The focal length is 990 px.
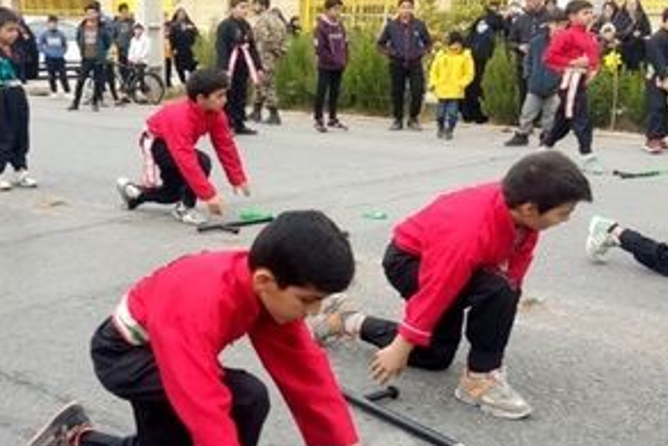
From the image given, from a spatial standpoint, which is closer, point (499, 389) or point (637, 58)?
point (499, 389)

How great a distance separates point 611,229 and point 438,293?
2965mm

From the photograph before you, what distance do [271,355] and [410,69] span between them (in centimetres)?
1111

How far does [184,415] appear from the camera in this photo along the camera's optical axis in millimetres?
2452

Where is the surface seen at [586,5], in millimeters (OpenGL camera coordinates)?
(2569, 2223, -10547)

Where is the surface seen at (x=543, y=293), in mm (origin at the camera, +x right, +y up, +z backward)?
(1168, -403, -5697)

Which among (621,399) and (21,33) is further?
(21,33)

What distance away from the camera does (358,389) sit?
13.6 feet

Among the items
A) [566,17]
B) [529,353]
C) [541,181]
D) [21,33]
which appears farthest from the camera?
[566,17]

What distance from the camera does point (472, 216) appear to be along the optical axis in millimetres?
3855

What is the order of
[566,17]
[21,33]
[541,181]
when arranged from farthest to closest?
[566,17]
[21,33]
[541,181]

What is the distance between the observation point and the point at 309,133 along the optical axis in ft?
42.8

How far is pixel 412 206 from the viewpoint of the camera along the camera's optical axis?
8.00 m

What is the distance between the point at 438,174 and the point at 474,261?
5.92m

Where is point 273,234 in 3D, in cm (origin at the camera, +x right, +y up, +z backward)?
(-15, -3, -241)

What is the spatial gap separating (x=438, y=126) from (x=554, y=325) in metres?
8.37

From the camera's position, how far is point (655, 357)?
4691 millimetres

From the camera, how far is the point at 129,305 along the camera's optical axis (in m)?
2.83

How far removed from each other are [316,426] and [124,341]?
615mm

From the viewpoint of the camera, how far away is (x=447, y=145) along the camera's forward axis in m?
12.0

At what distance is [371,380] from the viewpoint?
4270 mm

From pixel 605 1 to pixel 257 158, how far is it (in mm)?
7360

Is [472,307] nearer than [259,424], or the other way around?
[259,424]
